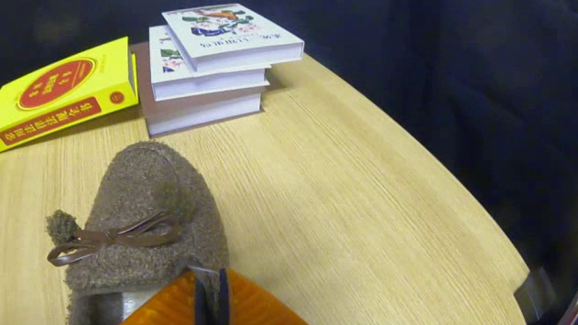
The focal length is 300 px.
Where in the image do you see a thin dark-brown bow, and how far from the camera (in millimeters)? (114, 238), 127 mm
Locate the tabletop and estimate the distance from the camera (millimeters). (352, 211), 300 mm
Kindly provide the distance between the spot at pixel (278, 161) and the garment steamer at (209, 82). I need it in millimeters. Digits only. Not found.
